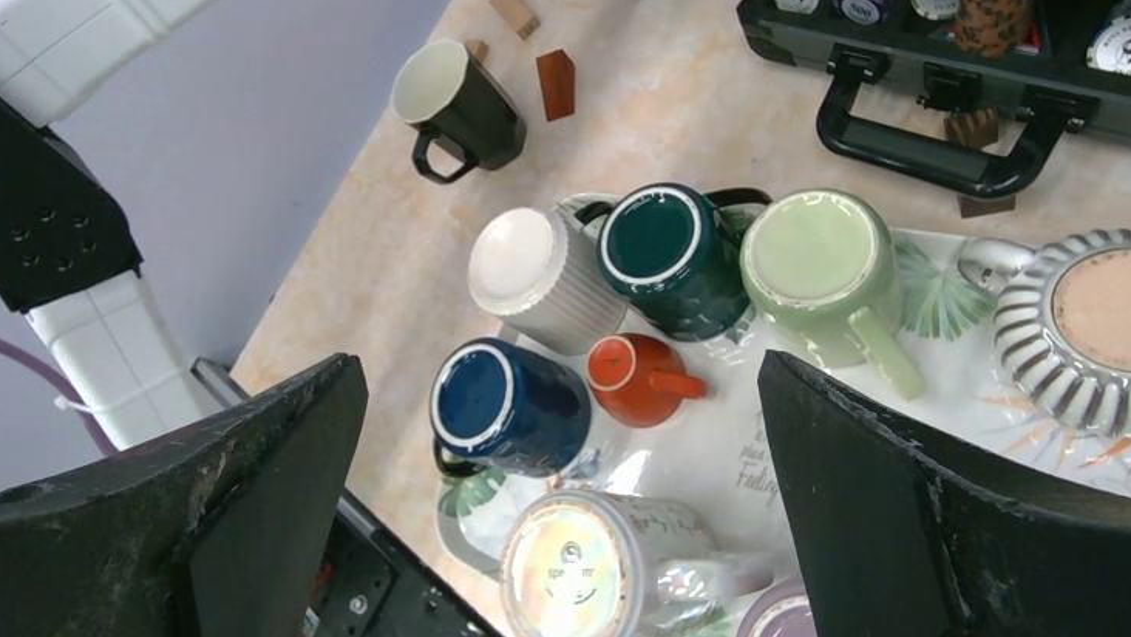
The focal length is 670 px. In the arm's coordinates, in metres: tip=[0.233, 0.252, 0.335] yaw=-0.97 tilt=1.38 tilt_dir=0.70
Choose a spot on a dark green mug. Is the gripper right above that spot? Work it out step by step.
Dark green mug: at (671, 245)
Going straight down, the gripper lands at: (817, 528)
Gap right in the picture ≈ -0.046 m
Gap up in the picture ≈ 0.160 m
Picture right, in the arm's axes = (cos(yaw), sin(yaw)) = (cos(-0.97), sin(-0.97)) = (0.565, -0.825)
Picture up, in the arm's axes = (-sin(yaw), cos(yaw)) = (0.825, 0.565)
Move = gap right * picture right + gap up * picture up = -0.046 * (0.565, -0.825) + 0.160 * (0.825, 0.565) = (0.106, 0.128) m
New position = tip + move = (0.233, 0.252) + (0.106, 0.128) = (0.339, 0.380) m
Distance to move = sqrt(0.106^2 + 0.128^2) = 0.166 m
Lined up (within 0.02 m)? 0.166 >= 0.02, so no
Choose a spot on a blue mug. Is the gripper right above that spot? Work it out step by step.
Blue mug: at (512, 402)
Going straight down, the gripper lands at: (817, 528)
Gap right in the picture ≈ -0.163 m
Gap up in the picture ≈ 0.078 m
Picture right, in the arm's axes = (cos(yaw), sin(yaw)) = (cos(-0.97), sin(-0.97)) = (0.565, -0.825)
Picture up, in the arm's axes = (-sin(yaw), cos(yaw)) = (0.825, 0.565)
Move = gap right * picture right + gap up * picture up = -0.163 * (0.565, -0.825) + 0.078 * (0.825, 0.565) = (-0.028, 0.179) m
New position = tip + move = (0.233, 0.252) + (-0.028, 0.179) = (0.205, 0.431) m
Distance to move = sqrt((-0.028)^2 + 0.179^2) = 0.181 m
Lined up (within 0.02 m)? 0.181 >= 0.02, so no
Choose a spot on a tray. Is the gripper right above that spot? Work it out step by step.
Tray: at (694, 461)
Going straight down, the gripper lands at: (817, 528)
Gap right in the picture ≈ -0.071 m
Gap up in the picture ≈ 0.046 m
Picture right, in the arm's axes = (cos(yaw), sin(yaw)) = (cos(-0.97), sin(-0.97)) = (0.565, -0.825)
Picture up, in the arm's axes = (-sin(yaw), cos(yaw)) = (0.825, 0.565)
Move = gap right * picture right + gap up * picture up = -0.071 * (0.565, -0.825) + 0.046 * (0.825, 0.565) = (-0.002, 0.085) m
New position = tip + move = (0.233, 0.252) + (-0.002, 0.085) = (0.231, 0.337) m
Distance to move = sqrt((-0.002)^2 + 0.085^2) = 0.085 m
Lined up (within 0.02 m)? 0.085 >= 0.02, so no
